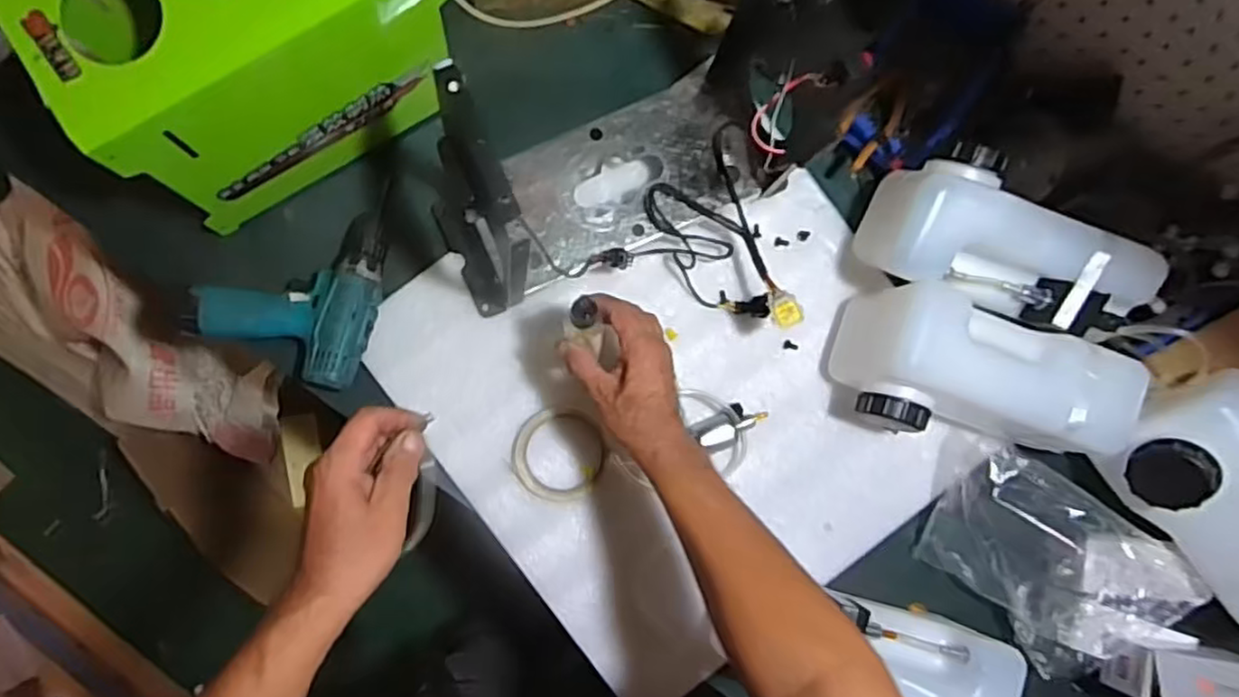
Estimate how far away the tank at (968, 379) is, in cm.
69.7
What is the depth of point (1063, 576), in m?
0.671
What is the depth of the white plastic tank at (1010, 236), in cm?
67.1
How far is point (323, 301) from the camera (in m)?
0.682
